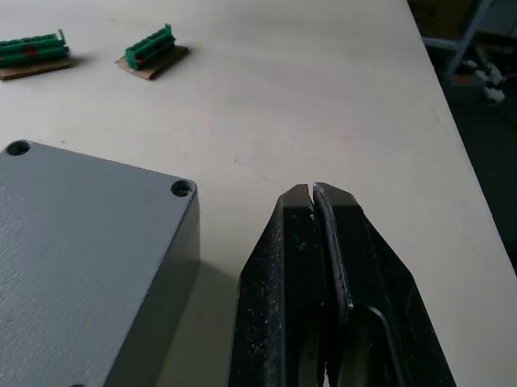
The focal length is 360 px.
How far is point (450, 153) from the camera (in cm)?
24.8
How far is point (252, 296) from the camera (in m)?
0.06
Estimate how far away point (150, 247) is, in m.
0.11
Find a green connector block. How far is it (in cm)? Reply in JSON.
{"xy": [158, 44], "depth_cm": 26.7}
